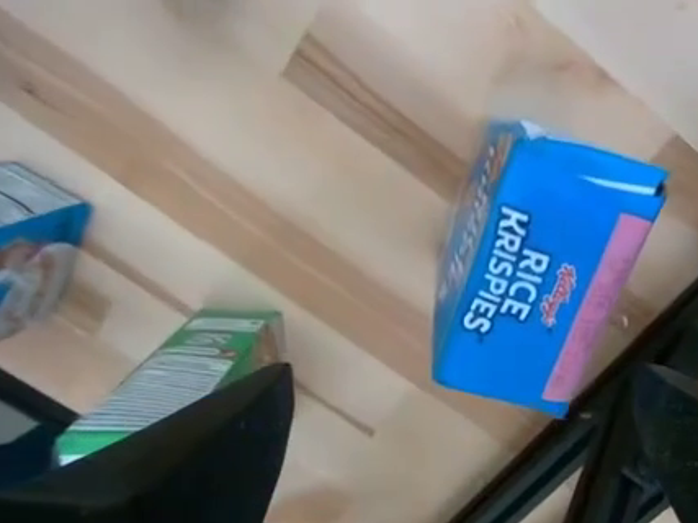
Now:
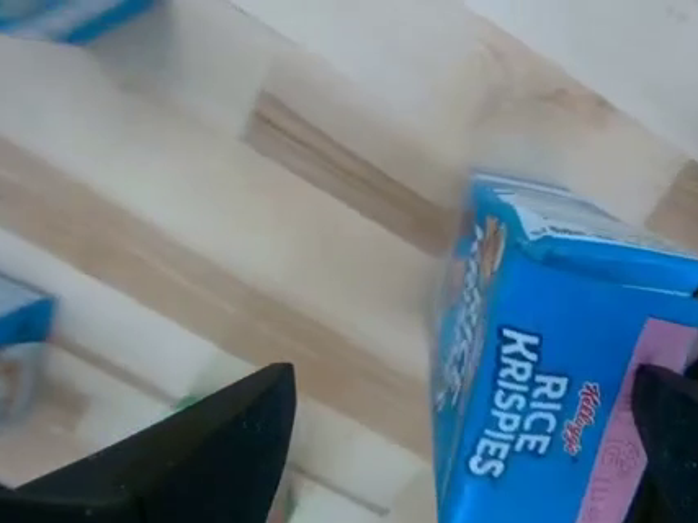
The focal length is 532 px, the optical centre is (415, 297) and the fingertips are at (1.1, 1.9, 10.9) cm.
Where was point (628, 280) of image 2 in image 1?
[605, 177]
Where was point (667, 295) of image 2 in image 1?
[635, 192]
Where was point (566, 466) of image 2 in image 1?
[541, 335]
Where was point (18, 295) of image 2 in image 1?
[60, 197]
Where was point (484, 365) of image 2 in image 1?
[485, 238]
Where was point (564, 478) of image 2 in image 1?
[539, 345]
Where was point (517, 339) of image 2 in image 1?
[511, 215]
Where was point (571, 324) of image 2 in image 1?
[558, 211]
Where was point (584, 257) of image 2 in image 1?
[572, 154]
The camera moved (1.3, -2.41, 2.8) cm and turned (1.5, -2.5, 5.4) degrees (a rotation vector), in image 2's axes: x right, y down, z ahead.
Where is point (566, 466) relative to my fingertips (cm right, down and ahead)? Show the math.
Match in image 1: (541, 335)
Lens distortion: small
Corrected for the turn = (541, 335) rotated by (-1.5, 2.5, -5.4) degrees = (570, 336)
Shift in y = 336 - 466 = -130 px
Pixels from centre = 336 - 297 = 39 px
Depth = (focal length × move down - pixels from centre × move ahead) / shift = (532 × (-2.41) - 39 × 2.8) / (-130) = (-1282.12 - 109.2) / (-130) = -1391.32 / (-130) = 10.7 cm
Right of the camera = (x - centre x) × depth / focal length = (566 - 415) × 10.7 / 532 = 3.0 cm
Down from the camera = (y - centre y) × depth / focal length = (466 - 297) × 10.7 / 532 = 3.4 cm
Offset = (right, down, depth) - fingertips = (3.0, 3.4, 10.7) - (1.1, 1.9, 10.9) = (1.9, 1.5, -0.2) cm
If I closed now, would that point be between the fingertips? maybe
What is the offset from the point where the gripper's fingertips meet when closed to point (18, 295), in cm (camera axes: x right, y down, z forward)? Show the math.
Match in image 1: (60, 197)
Lens distortion: small
Corrected for the turn = (60, 197) rotated by (-1.5, 2.5, -5.4) degrees = (87, 246)
Shift in x = 87 - 18 = 69 px
Pixels from centre = 87 - 415 = -328 px
Depth = (focal length × move right - pixels from centre × move ahead) / shift = (532 × 1.3 - (-328) × 2.8) / 69 = (691.6 - (-918.4)) / 69 = 1610 / 69 = 23.3 cm
Right of the camera ≈ -17.6 cm
Down from the camera ≈ -0.1 cm
Offset = (right, down, depth) - fingertips = (-17.6, -0.1, 23.3) - (1.1, 1.9, 10.9) = (-18.7, -2.0, 12.4) cm
If I closed now, would that point be between the fingertips? no
